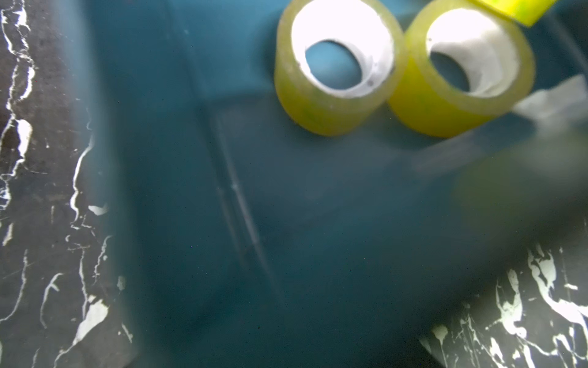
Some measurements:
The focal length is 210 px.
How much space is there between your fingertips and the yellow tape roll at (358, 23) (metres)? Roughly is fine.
0.17
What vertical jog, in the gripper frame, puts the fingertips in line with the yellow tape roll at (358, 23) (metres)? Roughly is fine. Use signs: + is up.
0.11
